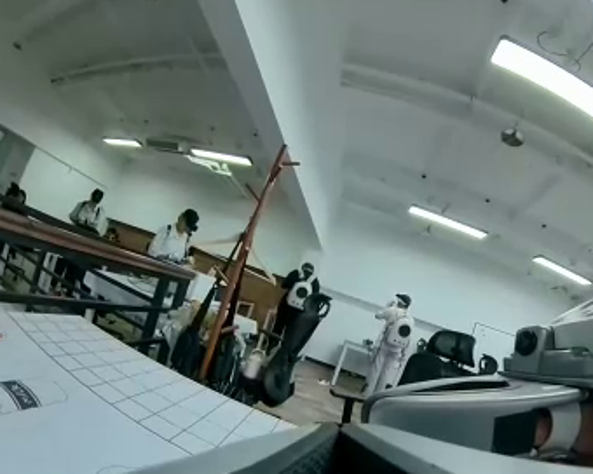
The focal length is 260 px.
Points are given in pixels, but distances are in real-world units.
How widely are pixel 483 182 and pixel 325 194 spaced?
7.290 ft

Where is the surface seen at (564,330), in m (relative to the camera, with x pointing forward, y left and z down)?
(0.103, -0.159, 0.047)

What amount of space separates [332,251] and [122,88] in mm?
4559

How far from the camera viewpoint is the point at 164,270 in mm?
1238

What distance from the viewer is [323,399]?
263.3 cm

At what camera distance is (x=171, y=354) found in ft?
3.335

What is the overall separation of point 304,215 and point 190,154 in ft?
7.725

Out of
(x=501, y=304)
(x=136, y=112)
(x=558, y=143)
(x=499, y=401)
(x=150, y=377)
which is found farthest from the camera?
(x=136, y=112)

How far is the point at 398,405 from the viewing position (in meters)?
0.093

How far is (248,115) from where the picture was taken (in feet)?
12.618

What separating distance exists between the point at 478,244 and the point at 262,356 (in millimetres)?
4536

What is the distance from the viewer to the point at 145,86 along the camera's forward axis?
3.827 m

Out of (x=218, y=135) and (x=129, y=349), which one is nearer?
(x=129, y=349)

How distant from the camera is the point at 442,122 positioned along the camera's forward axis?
2.703 metres

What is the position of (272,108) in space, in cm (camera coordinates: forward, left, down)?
(169.8, 16.1, -82.9)

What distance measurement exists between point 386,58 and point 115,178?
5.951 metres

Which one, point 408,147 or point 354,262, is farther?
point 354,262

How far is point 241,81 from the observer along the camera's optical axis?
153.5 cm

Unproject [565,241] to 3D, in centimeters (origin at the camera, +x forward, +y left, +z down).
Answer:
(308.0, -436.0, -18.5)

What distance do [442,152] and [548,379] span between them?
364.9 centimetres

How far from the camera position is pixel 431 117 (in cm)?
271.7

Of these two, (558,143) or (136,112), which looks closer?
(558,143)

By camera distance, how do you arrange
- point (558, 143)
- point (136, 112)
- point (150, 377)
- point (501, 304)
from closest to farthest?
point (150, 377), point (558, 143), point (501, 304), point (136, 112)
